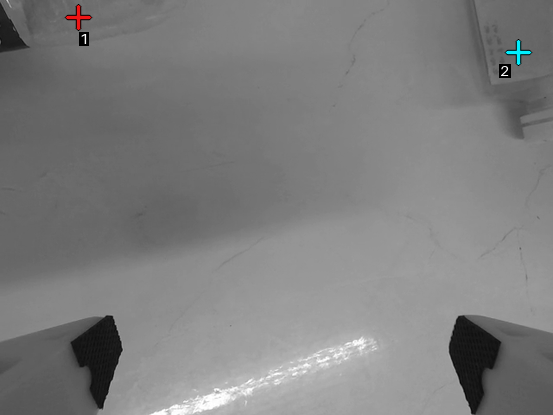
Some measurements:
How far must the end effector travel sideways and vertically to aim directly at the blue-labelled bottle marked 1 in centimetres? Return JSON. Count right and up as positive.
{"right_cm": -9.1, "up_cm": 8.3}
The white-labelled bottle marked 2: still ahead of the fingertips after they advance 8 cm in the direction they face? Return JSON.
{"estimate": true}
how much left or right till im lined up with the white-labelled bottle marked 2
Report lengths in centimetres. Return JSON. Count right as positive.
{"right_cm": 16.6}
